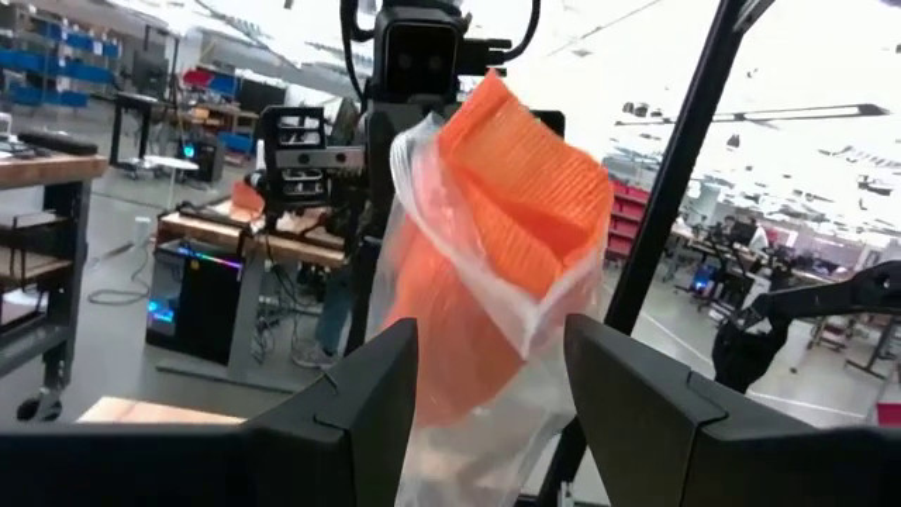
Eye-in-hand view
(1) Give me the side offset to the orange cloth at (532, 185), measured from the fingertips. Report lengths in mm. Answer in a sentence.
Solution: The lateral move that lines the hand up with the orange cloth at (532, 185) is 11 mm right.
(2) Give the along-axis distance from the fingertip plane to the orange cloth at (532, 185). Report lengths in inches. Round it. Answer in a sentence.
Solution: Projected onto the approach axis, the distance from the fingertips to the orange cloth at (532, 185) comes to 1 in.
